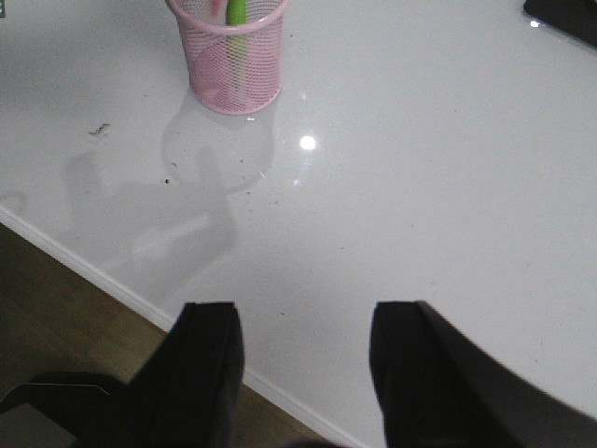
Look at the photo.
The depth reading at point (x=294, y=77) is 41.5 cm.
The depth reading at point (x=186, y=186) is 36.4 cm.
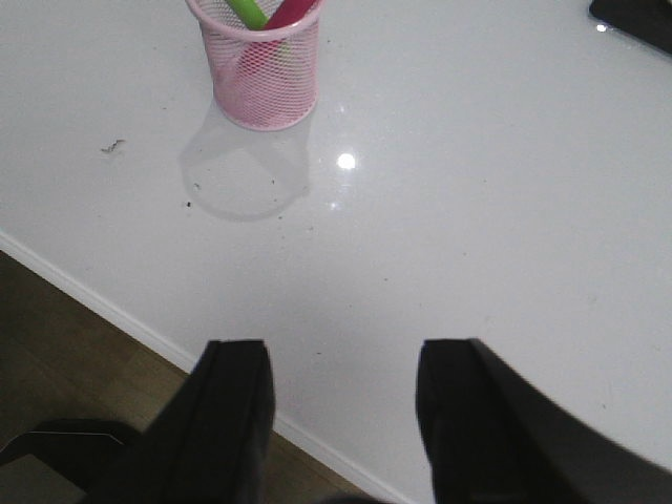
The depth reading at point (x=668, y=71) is 44.5 cm.
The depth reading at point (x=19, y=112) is 38.9 cm.
